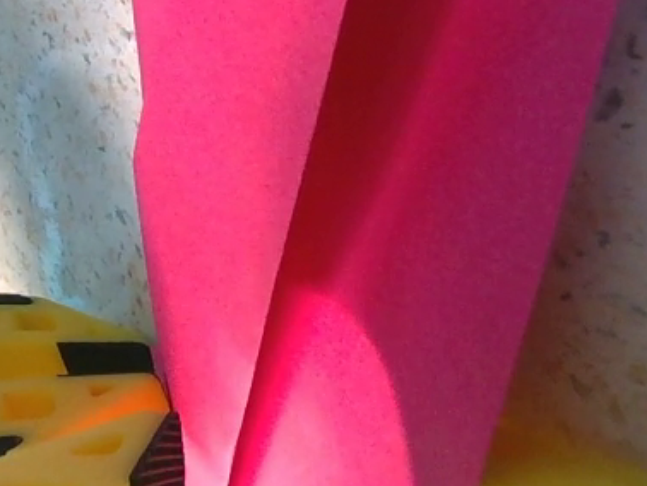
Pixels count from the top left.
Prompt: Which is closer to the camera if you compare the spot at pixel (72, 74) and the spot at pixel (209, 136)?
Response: the spot at pixel (209, 136)

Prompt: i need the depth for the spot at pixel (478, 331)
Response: 79 mm

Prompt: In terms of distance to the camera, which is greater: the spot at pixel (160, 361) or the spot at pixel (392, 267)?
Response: the spot at pixel (160, 361)

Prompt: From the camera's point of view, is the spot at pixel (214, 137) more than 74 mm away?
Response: yes

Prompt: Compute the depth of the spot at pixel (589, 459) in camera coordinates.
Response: 76 mm

